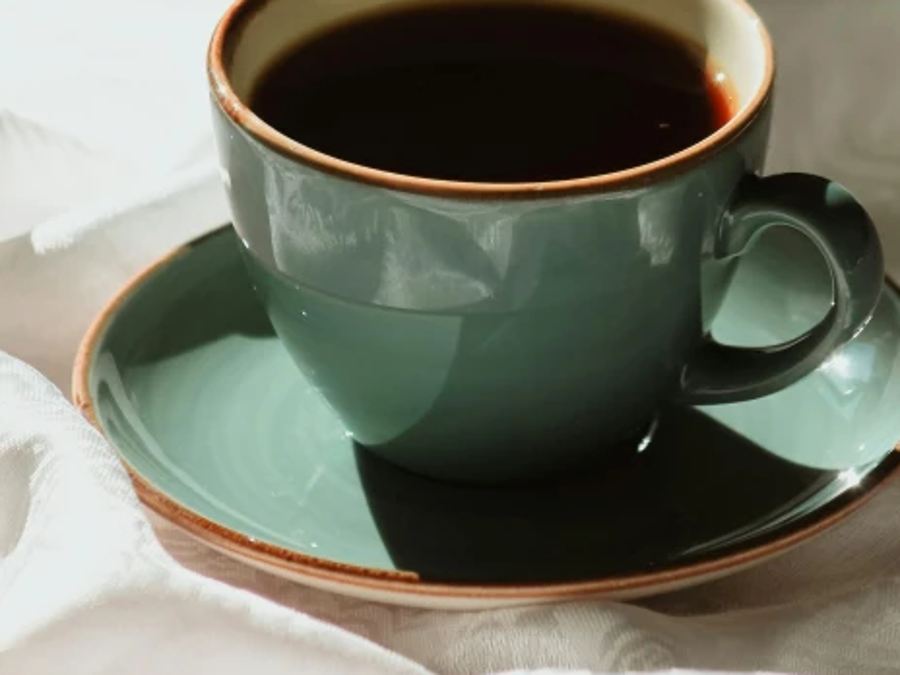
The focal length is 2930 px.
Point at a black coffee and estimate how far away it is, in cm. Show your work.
Position in the image: (495, 90)
Endpoints: (258, 90), (724, 94)
Size in pixels = sqrt((724 - 258)^2 + (94 - 90)^2) = 466 px
Physical size ≈ 8.1 cm
Depth = focal length * physical size / size in pixels = 2930 * 8.1 / 466 = 50.9 cm
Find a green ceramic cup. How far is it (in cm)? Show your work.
Position in the image: (518, 262)
Endpoints: (216, 134), (862, 321)
Size in pixels = sqrt((862 - 216)^2 + (321 - 134)^2) = 673 px
Physical size ≈ 10.9 cm
Depth = focal length * physical size / size in pixels = 2930 * 10.9 / 673 = 47.5 cm
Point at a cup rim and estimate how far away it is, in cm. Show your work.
Position in the image: (476, 187)
Endpoints: (208, 63), (771, 86)
Size in pixels = sqrt((771 - 208)^2 + (86 - 63)^2) = 563 px
Physical size ≈ 8.9 cm
Depth = focal length * physical size / size in pixels = 2930 * 8.9 / 563 = 46.3 cm
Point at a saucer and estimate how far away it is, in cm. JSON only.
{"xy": [505, 536], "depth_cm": 47.5}
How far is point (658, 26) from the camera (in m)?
0.521
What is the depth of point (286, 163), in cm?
46.0
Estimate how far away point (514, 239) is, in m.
0.452
